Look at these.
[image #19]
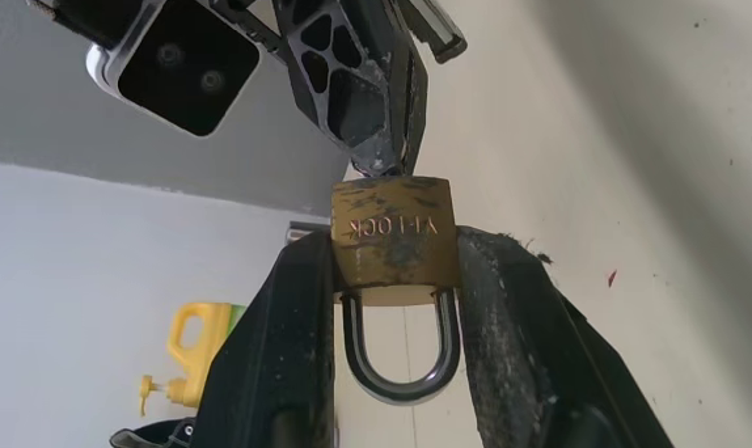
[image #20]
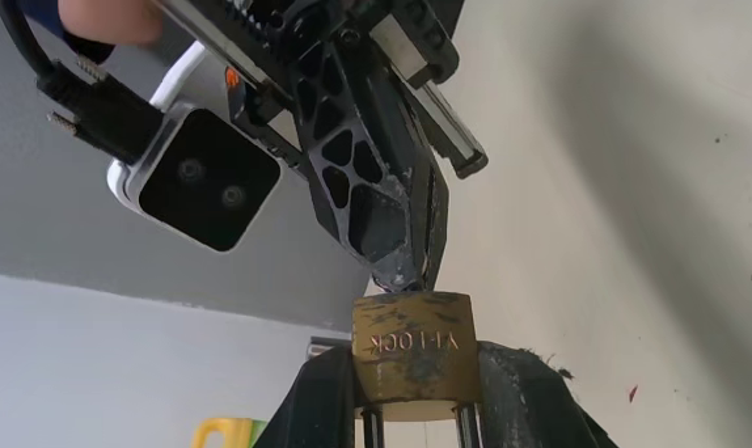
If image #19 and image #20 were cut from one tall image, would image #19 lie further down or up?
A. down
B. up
A. down
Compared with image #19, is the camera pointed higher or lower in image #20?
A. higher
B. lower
A. higher
